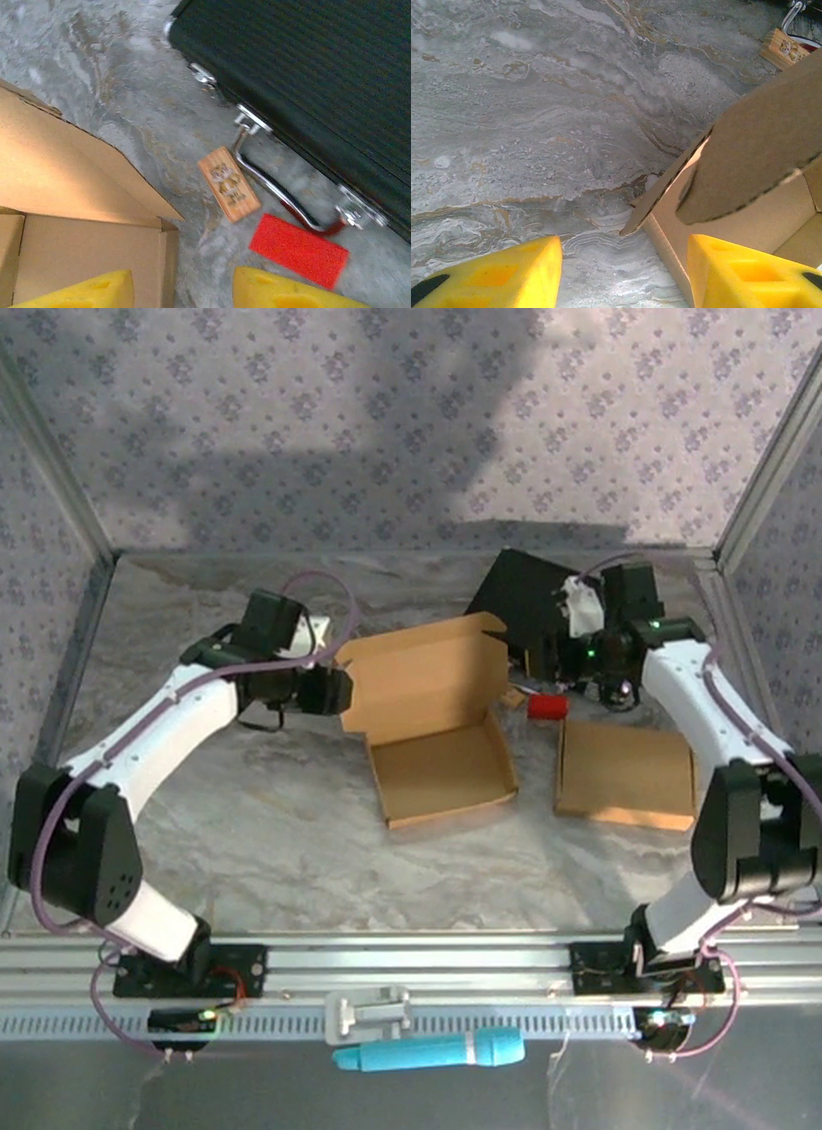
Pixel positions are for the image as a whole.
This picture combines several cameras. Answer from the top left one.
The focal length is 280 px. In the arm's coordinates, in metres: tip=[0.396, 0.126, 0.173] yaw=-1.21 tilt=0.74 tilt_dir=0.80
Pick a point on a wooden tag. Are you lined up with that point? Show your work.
Wooden tag: pixel (229, 184)
Where the gripper would land, going straight down: (250, 253)
Offset right in the picture ≈ -0.011 m
Offset up in the picture ≈ 0.056 m
Picture right, in the arm's axes = (cos(yaw), sin(yaw)) = (cos(-1.21), sin(-1.21)) = (0.353, -0.936)
Picture up, in the arm's axes = (-sin(yaw), cos(yaw)) = (0.936, 0.353)
Move = offset right · picture right + offset up · picture up = -0.011 · (0.353, -0.936) + 0.056 · (0.936, 0.353) = (0.049, 0.030) m
Target = tip + move = (0.396, 0.126) + (0.049, 0.030) = (0.445, 0.156) m
Distance to move = √(0.049² + 0.030²) = 0.057 m
Lined up (within 0.02 m)? 0.057 ≥ 0.02, so no
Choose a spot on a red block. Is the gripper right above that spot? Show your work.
Red block: pixel (298, 250)
Where the gripper would land, going straight down: (250, 253)
Offset right in the picture ≈ 0.038 m
Offset up in the picture ≈ 0.004 m
Picture right, in the arm's axes = (cos(yaw), sin(yaw)) = (cos(-1.21), sin(-1.21)) = (0.353, -0.936)
Picture up, in the arm's axes = (-sin(yaw), cos(yaw)) = (0.936, 0.353)
Move = offset right · picture right + offset up · picture up = 0.038 · (0.353, -0.936) + 0.004 · (0.936, 0.353) = (0.017, -0.034) m
Target = tip + move = (0.396, 0.126) + (0.017, -0.034) = (0.413, 0.092) m
Distance to move = √(0.017² + (-0.034)²) = 0.038 m
Lined up (within 0.02 m)? 0.038 ≥ 0.02, so no
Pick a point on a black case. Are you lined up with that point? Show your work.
Black case: pixel (324, 87)
Where the gripper would land, going straight down: (250, 253)
Offset right in the picture ≈ 0.062 m
Offset up in the picture ≈ 0.101 m
Picture right, in the arm's axes = (cos(yaw), sin(yaw)) = (cos(-1.21), sin(-1.21)) = (0.353, -0.936)
Picture up, in the arm's axes = (-sin(yaw), cos(yaw)) = (0.936, 0.353)
Move = offset right · picture right + offset up · picture up = 0.062 · (0.353, -0.936) + 0.101 · (0.936, 0.353) = (0.116, -0.022) m
Target = tip + move = (0.396, 0.126) + (0.116, -0.022) = (0.512, 0.104) m
Distance to move = √(0.116² + (-0.022)²) = 0.118 m
Lined up (within 0.02 m)? 0.118 ≥ 0.02, so no
